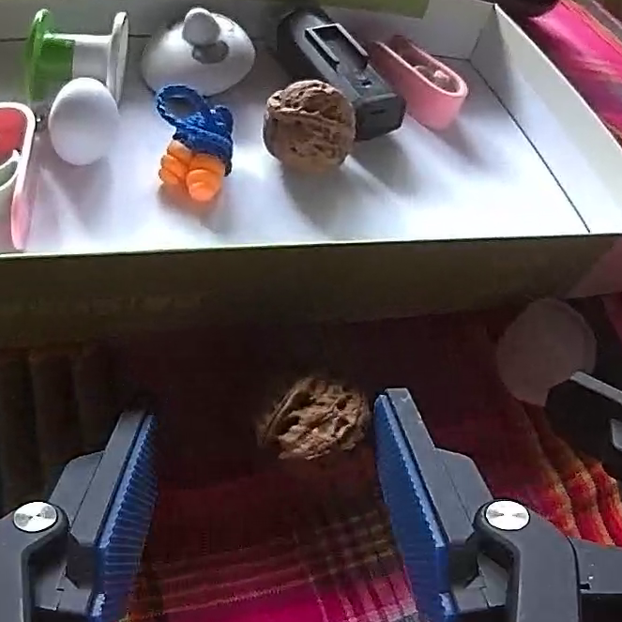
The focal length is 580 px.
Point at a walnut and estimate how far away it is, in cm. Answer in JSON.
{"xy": [309, 121], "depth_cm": 17.0}
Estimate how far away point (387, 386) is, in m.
0.147
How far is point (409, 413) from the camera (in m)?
0.107
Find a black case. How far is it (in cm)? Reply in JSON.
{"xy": [344, 67], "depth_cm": 20.3}
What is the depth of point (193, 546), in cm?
11.3
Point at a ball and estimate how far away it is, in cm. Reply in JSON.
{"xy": [546, 348], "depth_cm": 14.7}
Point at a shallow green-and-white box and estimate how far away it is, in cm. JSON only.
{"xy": [232, 292], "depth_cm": 12.9}
